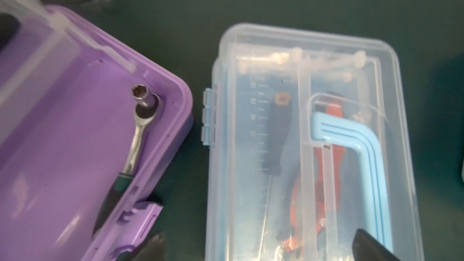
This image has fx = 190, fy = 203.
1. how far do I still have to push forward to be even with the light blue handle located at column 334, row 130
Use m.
0.066 m
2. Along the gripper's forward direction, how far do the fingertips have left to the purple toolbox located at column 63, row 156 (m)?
0.114 m
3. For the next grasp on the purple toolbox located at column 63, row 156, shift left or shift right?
left
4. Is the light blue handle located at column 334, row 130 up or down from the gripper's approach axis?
up
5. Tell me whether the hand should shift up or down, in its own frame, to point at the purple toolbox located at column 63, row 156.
down
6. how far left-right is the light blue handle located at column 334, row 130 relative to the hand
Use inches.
right by 2.2 in
